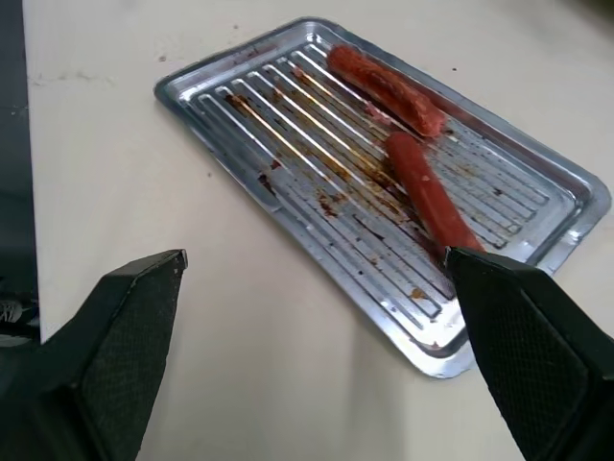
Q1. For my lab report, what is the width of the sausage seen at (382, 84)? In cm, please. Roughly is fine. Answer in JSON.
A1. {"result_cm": 2}

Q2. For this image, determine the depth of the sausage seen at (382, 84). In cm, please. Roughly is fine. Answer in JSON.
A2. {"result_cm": 23}

